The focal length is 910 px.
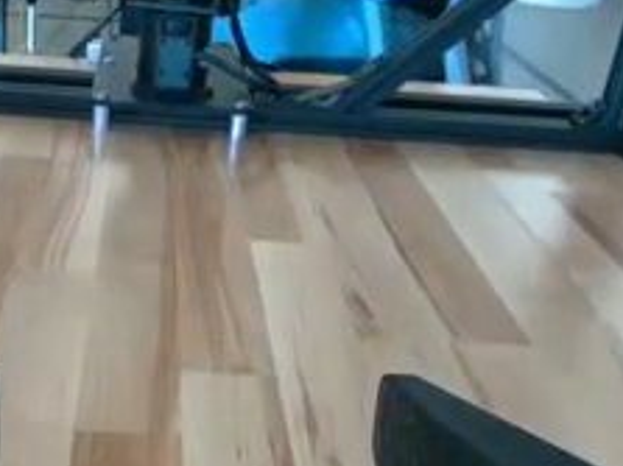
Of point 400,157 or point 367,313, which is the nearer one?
point 367,313

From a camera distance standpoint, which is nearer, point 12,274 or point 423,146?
point 12,274

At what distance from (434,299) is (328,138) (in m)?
0.268

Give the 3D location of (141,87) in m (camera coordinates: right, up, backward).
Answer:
(-0.137, 0.116, -0.717)

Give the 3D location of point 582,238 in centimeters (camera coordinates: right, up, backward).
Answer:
(16.9, -0.4, -63.0)

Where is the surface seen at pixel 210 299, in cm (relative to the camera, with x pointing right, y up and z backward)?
(-5.4, -3.5, -47.8)

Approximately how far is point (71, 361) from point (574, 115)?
1.782ft

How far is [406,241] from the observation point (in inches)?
23.03

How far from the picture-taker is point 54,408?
1.210ft

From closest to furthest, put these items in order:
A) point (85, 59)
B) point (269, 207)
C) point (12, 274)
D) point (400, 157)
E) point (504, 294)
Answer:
point (12, 274), point (504, 294), point (269, 207), point (400, 157), point (85, 59)

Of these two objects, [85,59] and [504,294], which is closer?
[504,294]

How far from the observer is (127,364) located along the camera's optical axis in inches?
16.12

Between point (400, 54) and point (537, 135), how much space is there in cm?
13.6

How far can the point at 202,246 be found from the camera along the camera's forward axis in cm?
53.4

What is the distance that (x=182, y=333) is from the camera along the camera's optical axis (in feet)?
1.456

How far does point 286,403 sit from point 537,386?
0.408ft

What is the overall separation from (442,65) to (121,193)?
31.8cm

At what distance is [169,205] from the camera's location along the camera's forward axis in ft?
1.915

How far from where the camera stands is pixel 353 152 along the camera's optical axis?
0.725 meters

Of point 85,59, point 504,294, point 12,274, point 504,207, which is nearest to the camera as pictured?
point 12,274

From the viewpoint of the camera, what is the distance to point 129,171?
0.626 meters

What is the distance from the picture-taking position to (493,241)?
604 mm

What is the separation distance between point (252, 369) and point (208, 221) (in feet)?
0.548
